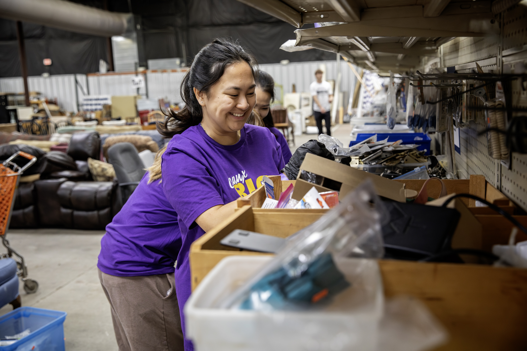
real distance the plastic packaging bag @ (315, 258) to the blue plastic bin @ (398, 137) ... 7.0 ft
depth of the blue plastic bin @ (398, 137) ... 9.7 ft
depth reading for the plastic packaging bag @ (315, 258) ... 3.1 ft
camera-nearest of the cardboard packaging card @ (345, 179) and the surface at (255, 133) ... the cardboard packaging card @ (345, 179)
